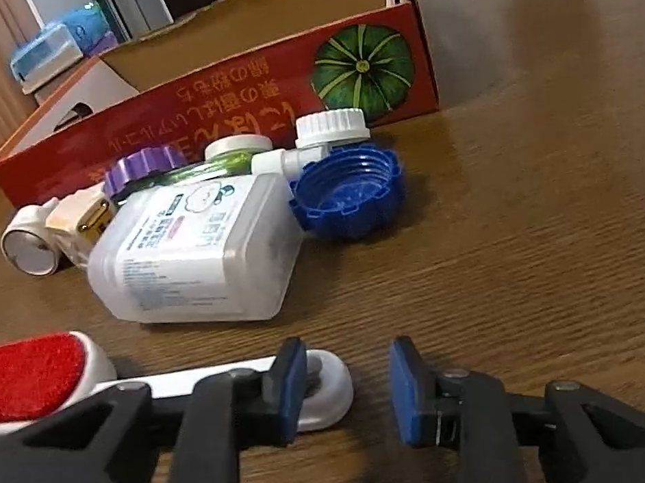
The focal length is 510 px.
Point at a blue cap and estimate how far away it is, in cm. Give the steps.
Location: (348, 193)
Edges: (297, 219), (401, 167)
Apparent size = √((401 - 297)² + (219 - 167)²) = 116 px
True size ≈ 5.1 cm
Distance = focal length · true size / apparent size = 510 · 5.1 / 116 = 22.4 cm
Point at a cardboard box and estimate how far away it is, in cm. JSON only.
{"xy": [326, 36], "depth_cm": 25.7}
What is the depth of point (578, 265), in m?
0.178
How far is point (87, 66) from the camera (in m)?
0.452
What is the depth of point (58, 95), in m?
0.406
